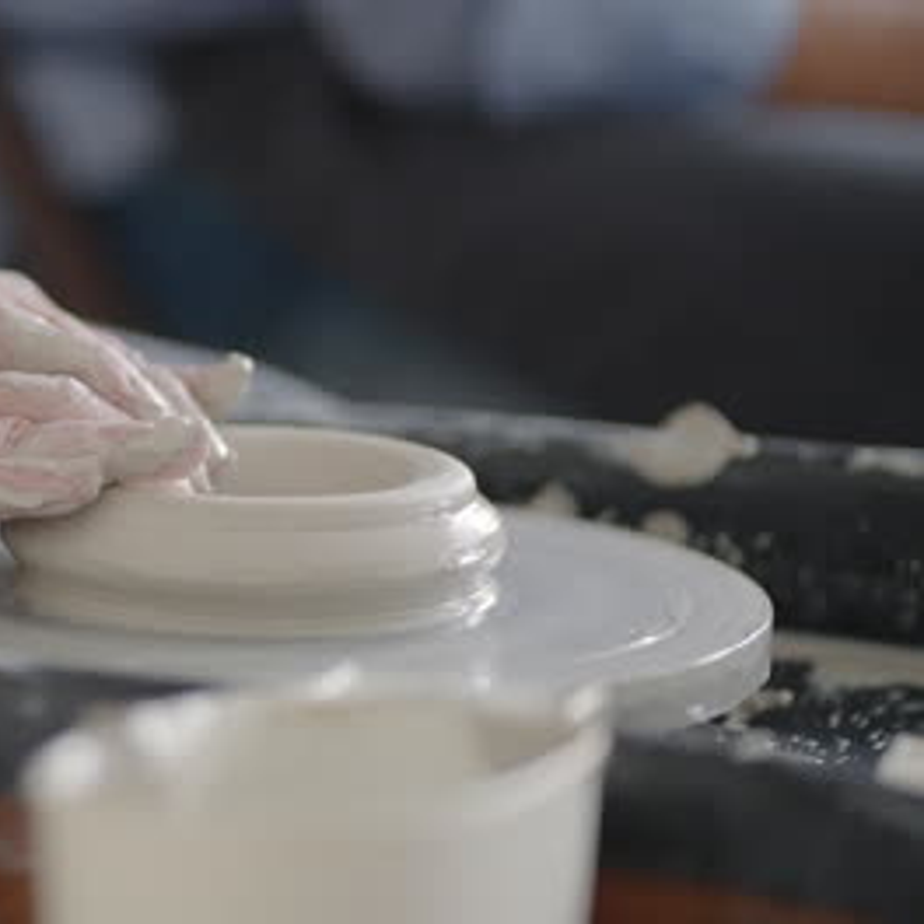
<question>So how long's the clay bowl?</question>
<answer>14.0 centimetres.</answer>
